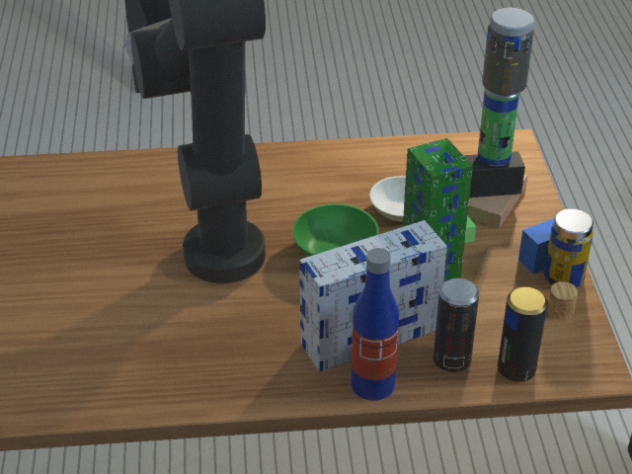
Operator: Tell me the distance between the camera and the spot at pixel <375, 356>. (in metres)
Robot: 1.5
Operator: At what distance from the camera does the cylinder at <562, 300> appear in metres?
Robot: 1.7
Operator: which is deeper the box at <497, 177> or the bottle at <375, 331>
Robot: box
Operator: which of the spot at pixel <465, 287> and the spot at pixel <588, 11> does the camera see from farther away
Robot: spot at pixel <588, 11>
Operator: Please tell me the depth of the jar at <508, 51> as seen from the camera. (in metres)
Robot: 1.7
